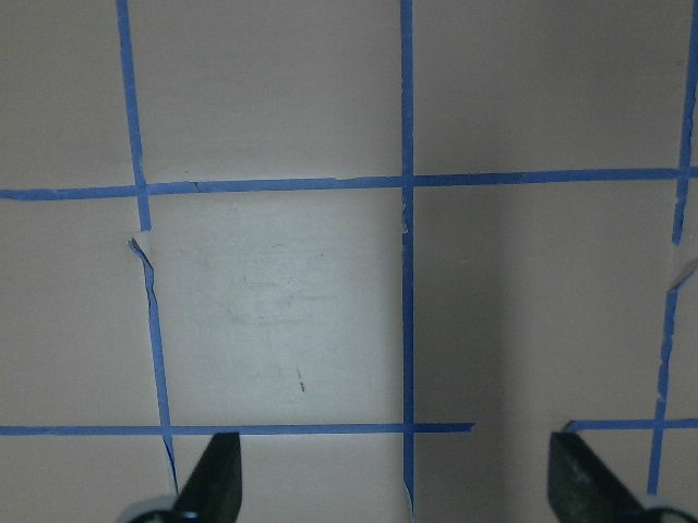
[request] Estimate the real-world distance between the spot at x=74, y=459 and the spot at x=94, y=508.
[reply] About 5.8 centimetres.
[request] For this image, determine the depth of the spot at x=177, y=37.
[reply] About 43.1 centimetres.
[request] Depth reading at the spot at x=94, y=508?
[reply] About 52.5 centimetres.
[request] Determine whether the spot at x=560, y=300 is positioned at a distance of less than 23 centimetres from the camera. Yes or no?
[reply] No.
[request] Looking at this photo, would you say the spot at x=74, y=459 is nearer to the camera than the spot at x=560, y=65? Yes or no?
[reply] No.
